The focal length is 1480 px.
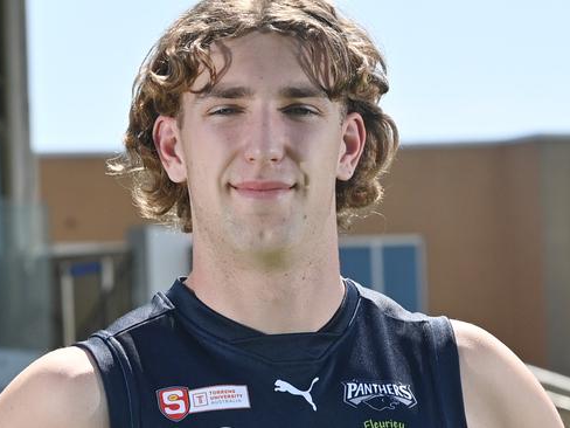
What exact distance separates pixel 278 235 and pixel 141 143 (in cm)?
46

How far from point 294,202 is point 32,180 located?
33.9 feet

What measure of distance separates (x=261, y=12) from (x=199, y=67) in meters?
0.14

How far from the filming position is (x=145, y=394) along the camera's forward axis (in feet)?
7.45

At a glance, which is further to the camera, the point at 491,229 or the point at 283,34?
the point at 491,229

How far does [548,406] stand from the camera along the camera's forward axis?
8.31ft

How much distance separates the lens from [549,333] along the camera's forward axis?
22.7m

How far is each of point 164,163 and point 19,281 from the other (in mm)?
8099

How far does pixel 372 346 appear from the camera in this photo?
247 centimetres

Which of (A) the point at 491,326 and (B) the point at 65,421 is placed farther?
(A) the point at 491,326

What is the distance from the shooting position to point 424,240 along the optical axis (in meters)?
23.0

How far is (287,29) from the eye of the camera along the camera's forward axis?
7.80 feet

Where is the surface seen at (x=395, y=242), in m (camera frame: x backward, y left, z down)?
(-22.70, -1.69, 0.44)

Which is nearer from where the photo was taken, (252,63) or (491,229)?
(252,63)

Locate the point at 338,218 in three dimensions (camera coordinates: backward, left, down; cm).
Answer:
(-274, -10, 1)

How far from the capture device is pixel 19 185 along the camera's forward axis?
1224cm

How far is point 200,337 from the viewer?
7.78 feet

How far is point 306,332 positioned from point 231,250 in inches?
7.2

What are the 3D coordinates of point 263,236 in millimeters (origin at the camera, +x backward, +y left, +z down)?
(-2310, 34, 35)

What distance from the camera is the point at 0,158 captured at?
11955 millimetres

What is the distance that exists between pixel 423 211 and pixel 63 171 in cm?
556
